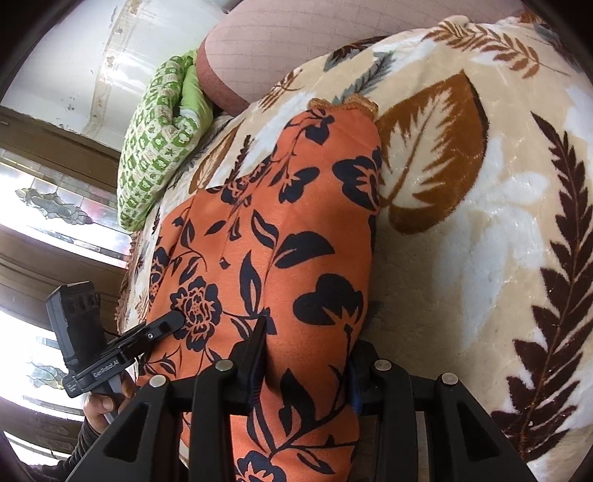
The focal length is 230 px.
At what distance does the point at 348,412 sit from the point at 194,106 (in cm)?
55.8

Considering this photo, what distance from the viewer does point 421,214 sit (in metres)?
0.125

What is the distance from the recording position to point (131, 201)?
19.76 inches

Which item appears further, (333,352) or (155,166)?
(155,166)

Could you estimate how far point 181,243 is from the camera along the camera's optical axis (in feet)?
0.673

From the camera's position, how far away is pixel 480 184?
0.328 feet

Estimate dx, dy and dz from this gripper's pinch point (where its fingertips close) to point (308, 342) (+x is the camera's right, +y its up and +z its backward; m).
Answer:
(0.002, 0.005, 0.045)

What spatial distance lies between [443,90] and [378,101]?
0.211 ft

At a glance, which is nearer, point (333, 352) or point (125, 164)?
point (333, 352)

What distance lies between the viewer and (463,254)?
102 mm

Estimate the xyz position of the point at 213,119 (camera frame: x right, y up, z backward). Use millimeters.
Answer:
(-208, 339, -442)

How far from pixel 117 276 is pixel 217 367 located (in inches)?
46.70

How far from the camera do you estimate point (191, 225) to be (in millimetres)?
204

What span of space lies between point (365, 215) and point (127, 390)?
0.281m

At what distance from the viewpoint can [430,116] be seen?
5.03 inches

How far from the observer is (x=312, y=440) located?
0.237ft

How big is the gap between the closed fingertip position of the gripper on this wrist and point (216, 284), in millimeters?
73

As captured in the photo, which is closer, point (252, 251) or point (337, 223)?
point (337, 223)

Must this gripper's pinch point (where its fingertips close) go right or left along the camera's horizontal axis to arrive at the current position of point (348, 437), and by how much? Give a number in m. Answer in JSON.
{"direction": "right", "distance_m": 0.020}

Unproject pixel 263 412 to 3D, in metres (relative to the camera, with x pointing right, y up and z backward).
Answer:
(-0.016, -0.067, -0.083)

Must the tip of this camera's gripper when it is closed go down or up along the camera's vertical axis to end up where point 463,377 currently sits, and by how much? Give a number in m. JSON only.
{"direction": "down", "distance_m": 0.025}

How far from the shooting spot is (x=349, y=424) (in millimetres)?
78

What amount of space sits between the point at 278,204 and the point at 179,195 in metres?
0.412

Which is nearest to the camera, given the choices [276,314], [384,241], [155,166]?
[276,314]

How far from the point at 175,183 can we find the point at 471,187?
0.572m

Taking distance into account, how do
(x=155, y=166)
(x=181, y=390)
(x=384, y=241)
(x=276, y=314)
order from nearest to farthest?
(x=181, y=390)
(x=276, y=314)
(x=384, y=241)
(x=155, y=166)

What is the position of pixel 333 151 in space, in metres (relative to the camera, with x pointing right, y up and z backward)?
(0.018, 0.061, -0.116)
